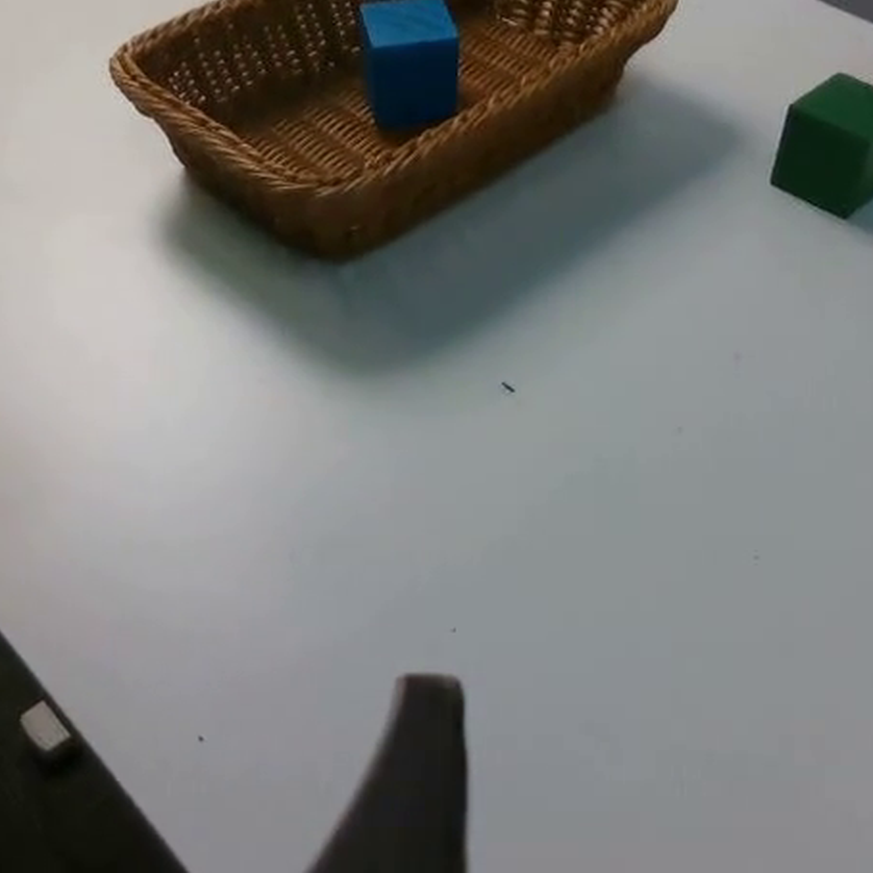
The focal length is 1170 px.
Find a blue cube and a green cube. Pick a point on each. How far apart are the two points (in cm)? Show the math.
Blue cube: pixel (408, 31), depth ≈ 66.4 cm
Green cube: pixel (845, 131), depth ≈ 61.8 cm
Offset in the image plane ≈ 23.8 cm
Depth offset = 66.4 − 61.8 = 4.6 cm
Total distance = √(offset in the image plane² + depth offset²) = √(23.8² + 4.6²) = 24.2 cm
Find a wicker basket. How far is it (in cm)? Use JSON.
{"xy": [250, 85], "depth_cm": 71.3}
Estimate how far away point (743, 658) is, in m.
0.456
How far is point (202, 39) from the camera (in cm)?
68.0
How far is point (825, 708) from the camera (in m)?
0.441
